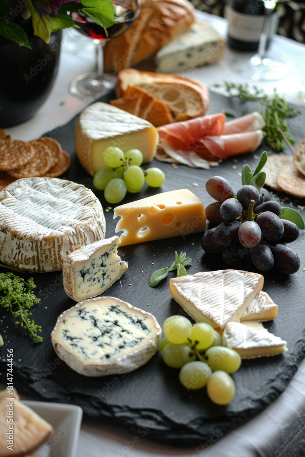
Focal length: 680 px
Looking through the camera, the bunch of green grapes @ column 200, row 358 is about 50.9 cm away.
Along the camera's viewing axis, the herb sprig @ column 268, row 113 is 78.6 cm out.
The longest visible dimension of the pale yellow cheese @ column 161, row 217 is 8.4 cm.
